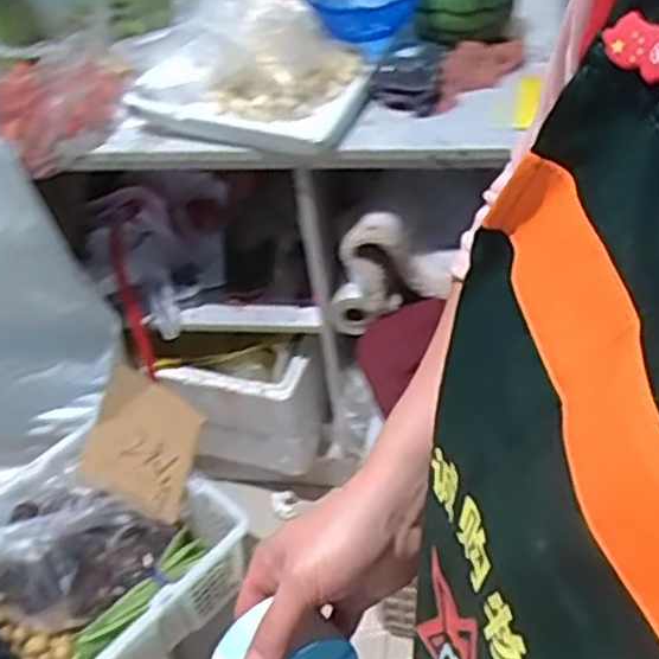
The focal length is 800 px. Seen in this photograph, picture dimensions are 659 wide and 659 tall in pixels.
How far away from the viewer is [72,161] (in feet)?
3.598

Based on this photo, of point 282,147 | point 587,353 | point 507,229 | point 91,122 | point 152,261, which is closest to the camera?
point 587,353

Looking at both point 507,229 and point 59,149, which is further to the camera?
point 59,149

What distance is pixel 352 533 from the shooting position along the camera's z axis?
43.1 centimetres

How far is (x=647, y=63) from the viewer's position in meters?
0.230

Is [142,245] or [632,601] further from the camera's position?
[142,245]

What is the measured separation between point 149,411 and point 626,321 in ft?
3.425

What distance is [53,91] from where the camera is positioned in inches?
41.03

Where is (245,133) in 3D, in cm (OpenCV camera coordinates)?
(-11.0, -25.8, 103.8)

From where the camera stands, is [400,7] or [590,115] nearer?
[590,115]

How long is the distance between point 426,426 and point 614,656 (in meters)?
0.227

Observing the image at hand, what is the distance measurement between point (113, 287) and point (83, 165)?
273 mm

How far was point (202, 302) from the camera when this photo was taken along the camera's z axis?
4.437 ft

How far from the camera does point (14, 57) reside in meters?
0.983

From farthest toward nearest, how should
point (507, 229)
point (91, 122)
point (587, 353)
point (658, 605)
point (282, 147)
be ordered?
point (91, 122)
point (282, 147)
point (507, 229)
point (587, 353)
point (658, 605)

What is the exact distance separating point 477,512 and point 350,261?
84.1 cm

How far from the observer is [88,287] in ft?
4.001

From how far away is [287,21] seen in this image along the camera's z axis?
1.065 metres

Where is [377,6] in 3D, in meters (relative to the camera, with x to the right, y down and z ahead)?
(0.067, -0.451, 1.092)

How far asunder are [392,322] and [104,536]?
1.647 feet

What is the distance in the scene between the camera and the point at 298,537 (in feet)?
1.449

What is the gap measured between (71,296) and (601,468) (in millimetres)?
1087

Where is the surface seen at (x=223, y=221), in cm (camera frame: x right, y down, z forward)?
(-19.3, -19.8, 144.6)
